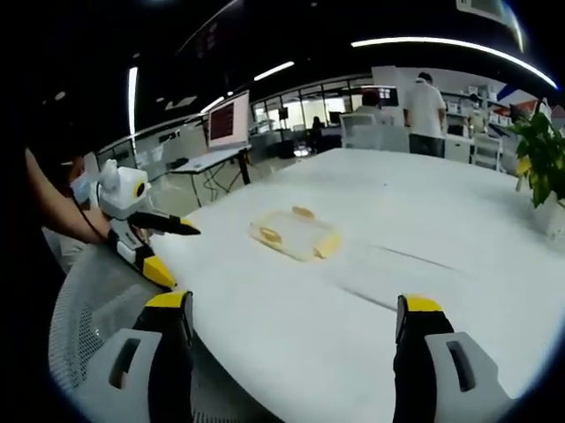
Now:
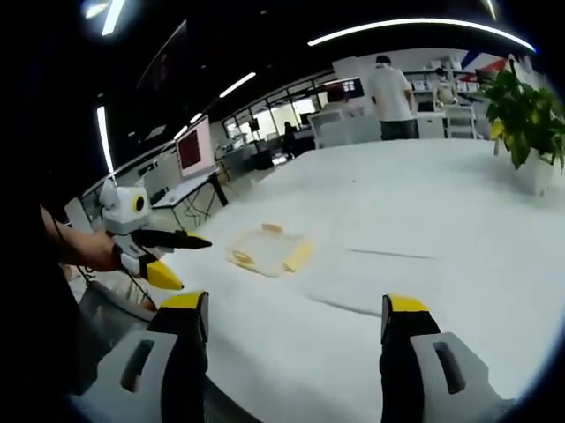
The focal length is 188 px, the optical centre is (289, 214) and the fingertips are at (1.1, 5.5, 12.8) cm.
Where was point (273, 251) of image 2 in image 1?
[303, 235]
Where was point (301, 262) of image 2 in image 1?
[332, 250]
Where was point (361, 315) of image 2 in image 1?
[389, 310]
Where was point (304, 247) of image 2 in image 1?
[334, 236]
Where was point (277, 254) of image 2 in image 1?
[308, 238]
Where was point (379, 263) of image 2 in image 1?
[407, 264]
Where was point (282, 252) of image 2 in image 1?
[313, 237]
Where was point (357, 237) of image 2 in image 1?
[387, 236]
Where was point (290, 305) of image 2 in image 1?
[318, 291]
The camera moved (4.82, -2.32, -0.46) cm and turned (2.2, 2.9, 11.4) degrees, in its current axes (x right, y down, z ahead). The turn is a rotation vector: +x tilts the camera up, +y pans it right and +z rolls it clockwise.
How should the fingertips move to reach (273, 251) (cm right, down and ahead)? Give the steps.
Same point in image 1: (303, 235)
Lens distortion: small
Without the rotation = (303, 235) rotated by (-2.2, -2.9, -11.4) degrees = (298, 240)
Parallax in x = 298 - 273 = 25 px
Pixels from centre = 298 - 289 = 9 px
Depth = (focal length * move right - pixels from centre * move ahead) / parallax = (188 * 4.82 - 9 * (-0.46)) / 25 = (906.16 - (-4.14)) / 25 = 910.3 / 25 = 36.4 cm
Right of the camera: about -3.2 cm
Down from the camera: about 7.3 cm
From the fingertips = (right, down, depth) - fingertips = (-3.2, 7.3, 36.4) - (1.1, 5.5, 12.8) = (-4.3, 1.8, 23.6) cm
Between the fingers? no
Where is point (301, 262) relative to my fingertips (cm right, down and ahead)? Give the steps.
Same point in image 1: (332, 250)
Lens distortion: small
Without the rotation = (332, 250) rotated by (-2.2, -2.9, -11.4) degrees = (329, 249)
Parallax in x = 329 - 301 = 28 px
Pixels from centre = 329 - 289 = 40 px
Depth = (focal length * move right - pixels from centre * move ahead) / parallax = (188 * 4.82 - 40 * (-0.46)) / 28 = (906.16 - (-18.4)) / 28 = 924.56 / 28 = 33.0 cm
Right of the camera = (x - centre x) * depth / focal length = (301 - 289) * 33.0 / 188 = 2.1 cm
Down from the camera = (y - centre y) * depth / focal length = (262 - 214) * 33.0 / 188 = 8.4 cm
From the fingertips = (right, down, depth) - fingertips = (2.1, 8.4, 33.0) - (1.1, 5.5, 12.8) = (1.0, 2.9, 20.2) cm
Between the fingers? no
